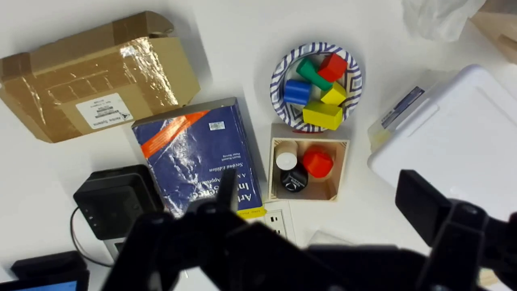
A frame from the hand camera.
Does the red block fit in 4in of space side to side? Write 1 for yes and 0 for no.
1

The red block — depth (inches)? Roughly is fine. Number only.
18

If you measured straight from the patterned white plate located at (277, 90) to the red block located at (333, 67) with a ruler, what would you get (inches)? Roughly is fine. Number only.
4

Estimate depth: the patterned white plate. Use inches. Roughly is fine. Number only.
20

